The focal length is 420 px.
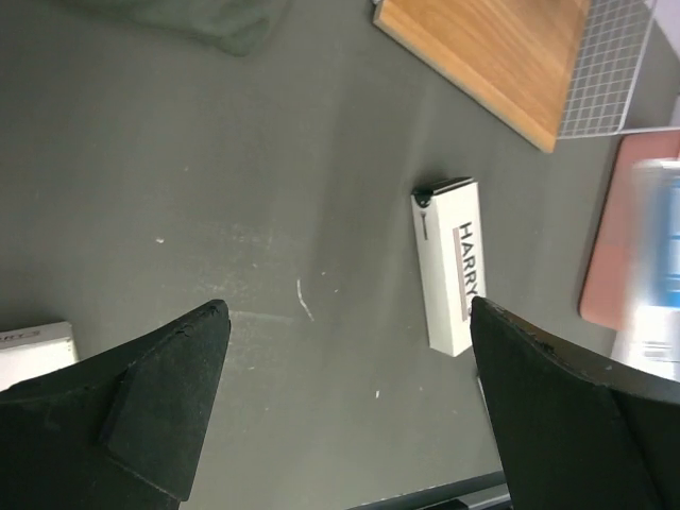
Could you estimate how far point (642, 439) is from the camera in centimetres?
6.1

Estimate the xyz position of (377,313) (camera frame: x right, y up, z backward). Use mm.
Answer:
(30, -54, -387)

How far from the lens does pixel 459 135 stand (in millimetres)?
412

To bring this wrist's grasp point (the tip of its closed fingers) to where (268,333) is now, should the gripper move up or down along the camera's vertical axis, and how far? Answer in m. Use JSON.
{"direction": "down", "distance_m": 0.041}

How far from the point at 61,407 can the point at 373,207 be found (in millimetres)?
314

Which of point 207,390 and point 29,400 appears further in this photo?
point 207,390

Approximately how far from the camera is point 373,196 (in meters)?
0.36

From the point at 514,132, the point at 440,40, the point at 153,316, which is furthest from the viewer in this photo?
the point at 514,132

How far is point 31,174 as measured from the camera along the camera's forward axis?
0.727ft

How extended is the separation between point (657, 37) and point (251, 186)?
2.343ft

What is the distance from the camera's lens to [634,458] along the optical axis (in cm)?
6.3

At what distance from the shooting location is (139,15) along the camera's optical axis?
0.20 m

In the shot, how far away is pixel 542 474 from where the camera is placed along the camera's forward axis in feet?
0.30

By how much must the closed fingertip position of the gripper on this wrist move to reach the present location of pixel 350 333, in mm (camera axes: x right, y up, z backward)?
(3, -50, -222)

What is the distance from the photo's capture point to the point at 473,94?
400 mm

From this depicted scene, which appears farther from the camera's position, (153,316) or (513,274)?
(513,274)

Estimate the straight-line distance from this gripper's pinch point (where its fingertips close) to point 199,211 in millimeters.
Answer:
168

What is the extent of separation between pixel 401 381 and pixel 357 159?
0.742ft

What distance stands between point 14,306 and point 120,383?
0.659 feet

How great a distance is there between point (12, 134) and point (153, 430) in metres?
0.20

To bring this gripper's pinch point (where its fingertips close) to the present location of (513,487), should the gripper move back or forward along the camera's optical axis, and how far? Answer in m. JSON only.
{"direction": "back", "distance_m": 0.040}

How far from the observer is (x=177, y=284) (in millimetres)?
276

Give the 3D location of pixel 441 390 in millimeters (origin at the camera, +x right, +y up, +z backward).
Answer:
(107, -151, -463)

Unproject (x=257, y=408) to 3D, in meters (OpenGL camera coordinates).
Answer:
(-0.070, -0.121, -0.328)

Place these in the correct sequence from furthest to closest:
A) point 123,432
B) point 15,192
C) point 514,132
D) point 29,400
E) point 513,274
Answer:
point 513,274
point 514,132
point 15,192
point 123,432
point 29,400

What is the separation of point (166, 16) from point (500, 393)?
216mm

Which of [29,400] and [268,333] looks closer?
[29,400]
